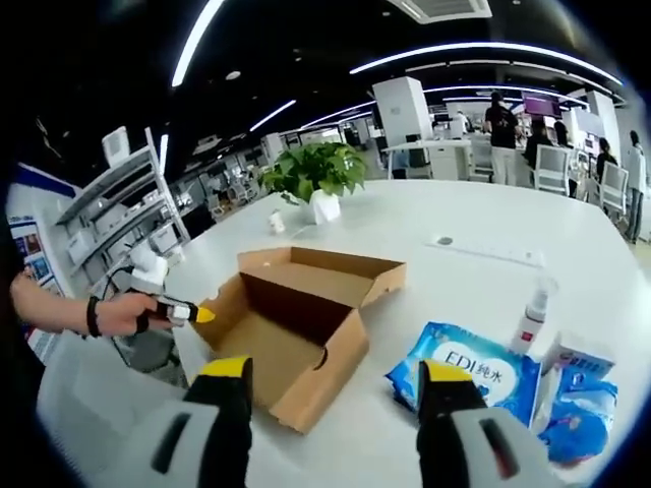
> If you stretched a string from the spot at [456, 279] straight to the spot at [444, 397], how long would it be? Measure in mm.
340 mm
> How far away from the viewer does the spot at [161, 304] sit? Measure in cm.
26.9 cm
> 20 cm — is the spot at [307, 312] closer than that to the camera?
Nope
